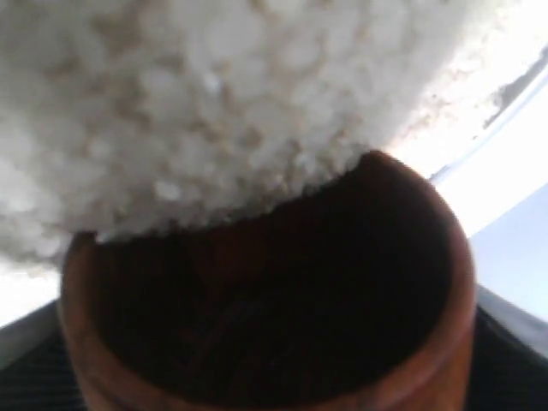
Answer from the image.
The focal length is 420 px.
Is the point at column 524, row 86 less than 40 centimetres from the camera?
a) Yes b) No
a)
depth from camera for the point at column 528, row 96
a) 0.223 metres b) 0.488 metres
a)
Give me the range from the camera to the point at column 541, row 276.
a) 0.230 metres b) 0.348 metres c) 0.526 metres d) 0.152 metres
c)
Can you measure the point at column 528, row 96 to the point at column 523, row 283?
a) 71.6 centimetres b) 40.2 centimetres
b)
